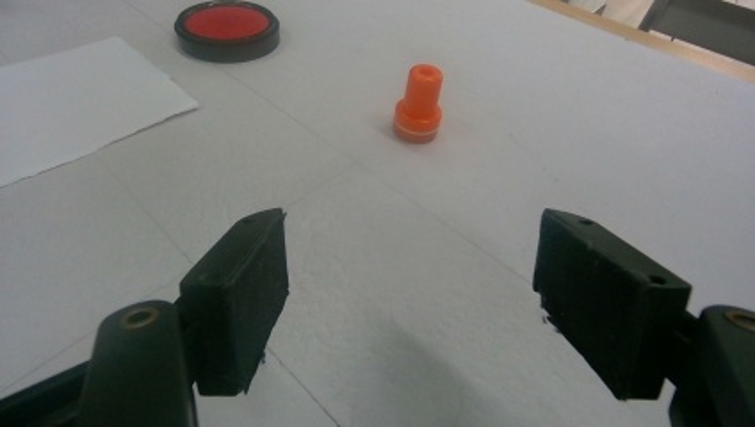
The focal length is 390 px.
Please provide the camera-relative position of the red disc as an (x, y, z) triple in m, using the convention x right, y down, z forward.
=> (-0.107, -0.132, 0.266)
